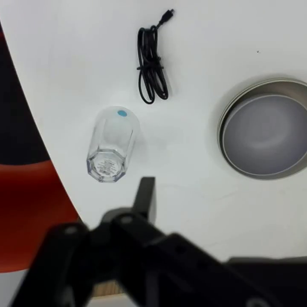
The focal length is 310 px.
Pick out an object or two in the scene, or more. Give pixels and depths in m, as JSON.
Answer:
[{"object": "table", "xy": [240, 192], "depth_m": 0.750}, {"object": "bowl", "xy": [268, 134], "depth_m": 0.645}]

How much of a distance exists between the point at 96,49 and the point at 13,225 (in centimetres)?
63.7

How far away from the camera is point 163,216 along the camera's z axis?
80.3cm

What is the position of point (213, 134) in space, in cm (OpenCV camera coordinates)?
(12.8, -4.1, 66.3)

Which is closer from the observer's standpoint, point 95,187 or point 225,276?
point 225,276

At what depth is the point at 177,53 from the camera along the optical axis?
0.57 meters

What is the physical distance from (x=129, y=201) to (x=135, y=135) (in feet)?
0.68

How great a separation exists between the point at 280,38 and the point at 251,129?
185mm

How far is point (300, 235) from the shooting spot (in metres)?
0.83

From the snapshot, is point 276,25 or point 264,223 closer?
point 276,25

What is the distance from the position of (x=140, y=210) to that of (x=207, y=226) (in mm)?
733

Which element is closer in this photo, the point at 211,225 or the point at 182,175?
the point at 182,175

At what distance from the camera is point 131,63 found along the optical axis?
0.59 meters

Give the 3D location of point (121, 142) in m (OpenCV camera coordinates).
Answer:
(-0.056, -0.020, 0.572)

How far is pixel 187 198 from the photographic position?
2.515 ft

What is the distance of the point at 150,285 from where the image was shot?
98 mm

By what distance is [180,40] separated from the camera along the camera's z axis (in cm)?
56.0

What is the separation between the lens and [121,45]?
1.868 ft
